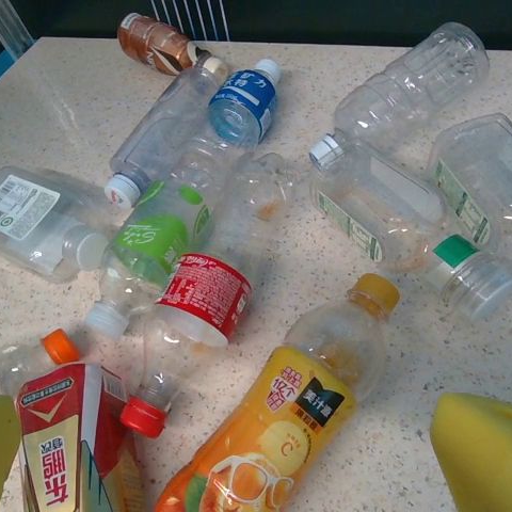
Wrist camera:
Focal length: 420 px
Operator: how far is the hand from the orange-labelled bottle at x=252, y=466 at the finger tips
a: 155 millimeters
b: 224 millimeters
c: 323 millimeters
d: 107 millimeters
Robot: a
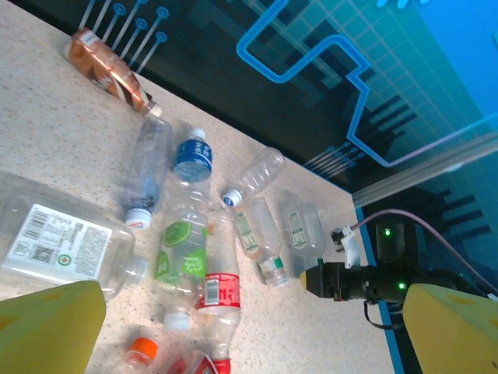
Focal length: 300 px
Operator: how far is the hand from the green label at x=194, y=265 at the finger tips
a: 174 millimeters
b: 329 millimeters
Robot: b
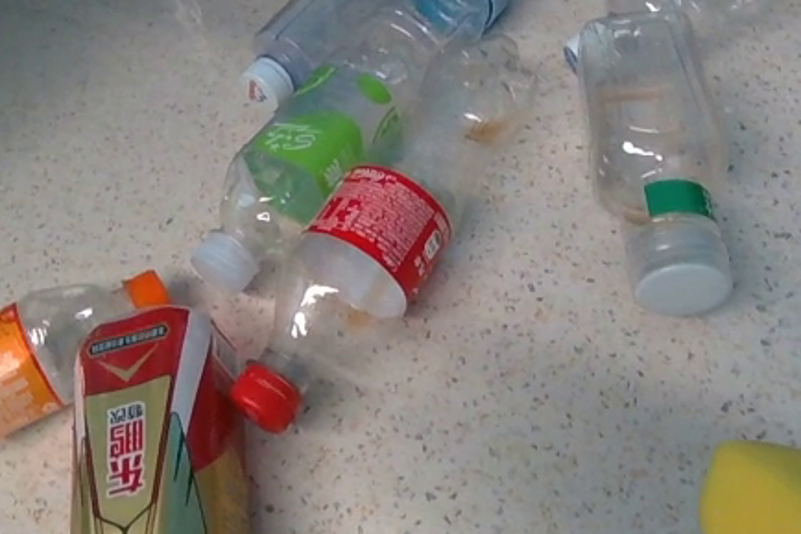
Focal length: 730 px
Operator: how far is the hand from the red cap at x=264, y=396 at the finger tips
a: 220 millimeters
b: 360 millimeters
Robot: a
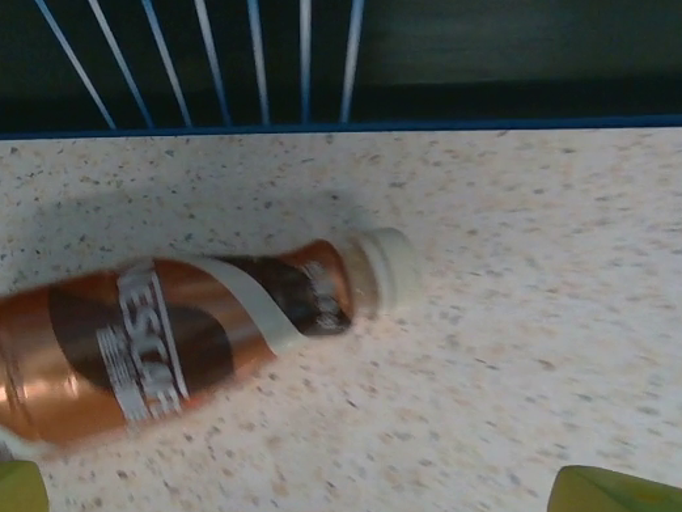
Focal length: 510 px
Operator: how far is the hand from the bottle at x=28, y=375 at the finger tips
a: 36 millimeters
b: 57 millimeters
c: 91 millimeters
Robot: c
